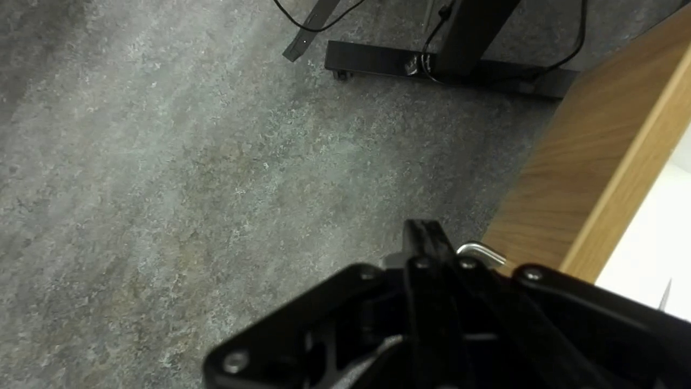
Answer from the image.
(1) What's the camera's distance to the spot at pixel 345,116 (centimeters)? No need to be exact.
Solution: Looks like 108 cm.
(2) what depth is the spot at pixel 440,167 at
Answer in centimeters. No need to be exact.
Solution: It's roughly 105 cm from the lens.
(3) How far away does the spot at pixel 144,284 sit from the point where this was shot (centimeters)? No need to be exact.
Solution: Around 111 cm.
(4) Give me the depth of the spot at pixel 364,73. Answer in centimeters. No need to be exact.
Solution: Approximately 107 cm.
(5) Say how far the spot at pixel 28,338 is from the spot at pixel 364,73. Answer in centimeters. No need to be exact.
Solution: It's about 121 cm.
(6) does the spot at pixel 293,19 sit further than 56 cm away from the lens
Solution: yep
